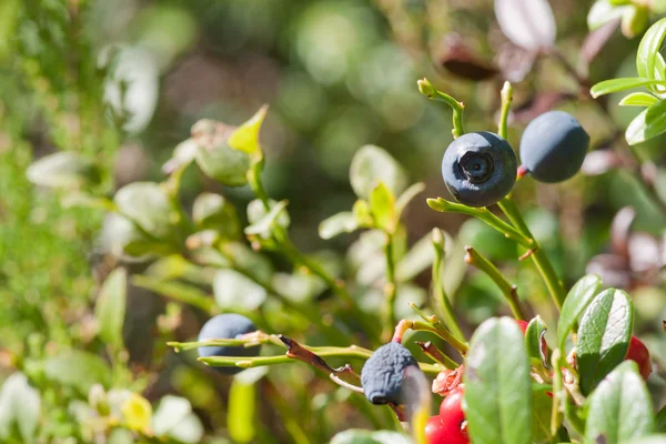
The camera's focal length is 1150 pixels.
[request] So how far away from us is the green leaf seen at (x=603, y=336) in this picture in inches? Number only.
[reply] 4.7
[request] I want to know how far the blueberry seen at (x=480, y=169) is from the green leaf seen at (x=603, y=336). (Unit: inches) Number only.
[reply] 0.8
